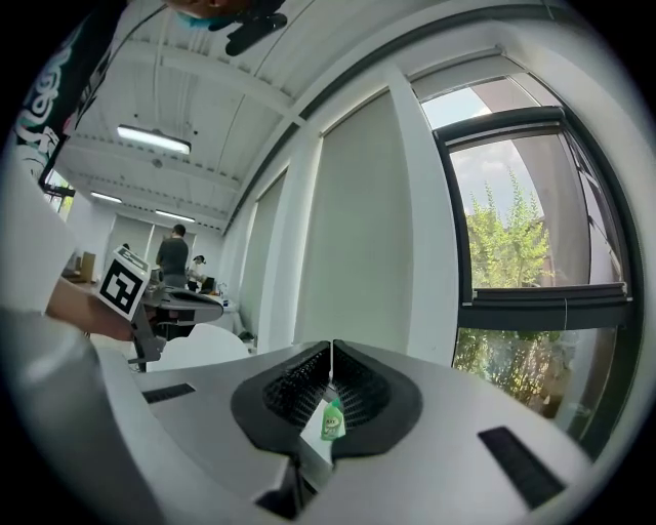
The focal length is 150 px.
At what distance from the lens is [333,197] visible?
40.09 inches

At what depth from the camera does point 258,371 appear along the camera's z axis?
60mm

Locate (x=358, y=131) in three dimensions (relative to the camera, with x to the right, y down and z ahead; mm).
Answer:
(218, -984, 958)

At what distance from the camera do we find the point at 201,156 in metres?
1.958

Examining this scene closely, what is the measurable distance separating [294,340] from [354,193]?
3.550 feet

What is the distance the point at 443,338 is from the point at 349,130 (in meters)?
1.470

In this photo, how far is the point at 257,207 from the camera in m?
2.658

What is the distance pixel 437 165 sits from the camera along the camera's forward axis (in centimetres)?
36.5

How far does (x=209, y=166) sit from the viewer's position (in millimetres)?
2257

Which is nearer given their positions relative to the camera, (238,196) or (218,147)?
(218,147)

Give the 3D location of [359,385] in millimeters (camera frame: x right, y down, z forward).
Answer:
(16, 67, 71)

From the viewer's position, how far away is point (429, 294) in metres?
0.342

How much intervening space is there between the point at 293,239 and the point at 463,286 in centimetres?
104.2

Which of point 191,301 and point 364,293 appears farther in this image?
point 364,293

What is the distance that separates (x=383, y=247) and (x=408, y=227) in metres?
0.139

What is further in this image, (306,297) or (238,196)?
(238,196)

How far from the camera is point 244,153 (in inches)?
80.63
